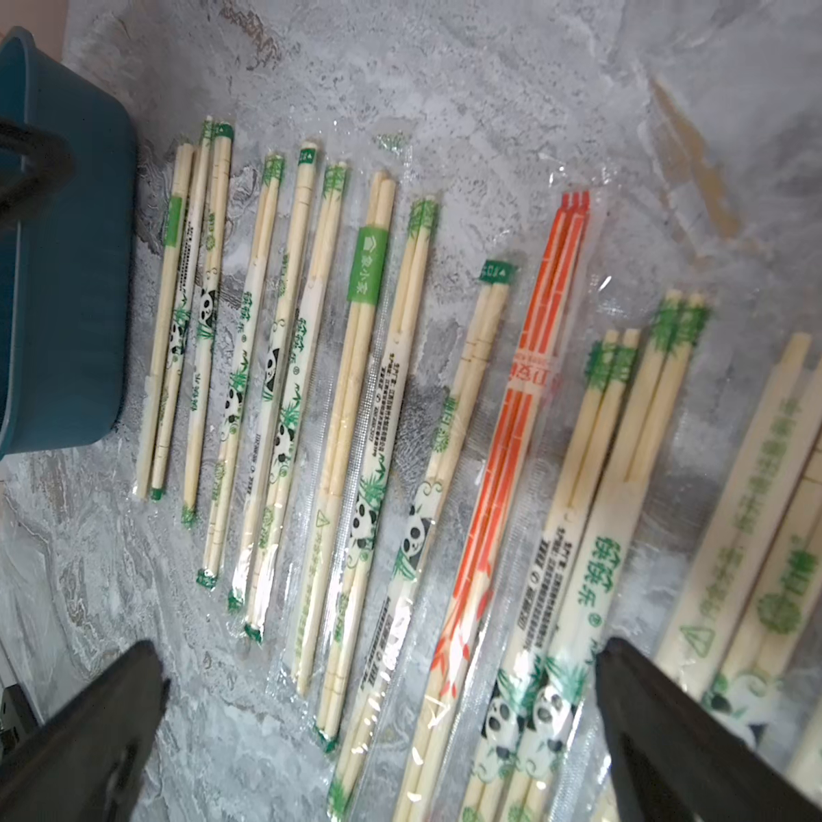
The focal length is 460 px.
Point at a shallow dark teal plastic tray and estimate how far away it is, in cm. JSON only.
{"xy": [37, 301], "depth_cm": 25.6}
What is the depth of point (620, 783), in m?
0.089
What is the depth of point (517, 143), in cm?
15.0
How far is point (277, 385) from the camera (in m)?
0.211
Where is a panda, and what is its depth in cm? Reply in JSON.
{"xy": [494, 766], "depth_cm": 14.3}
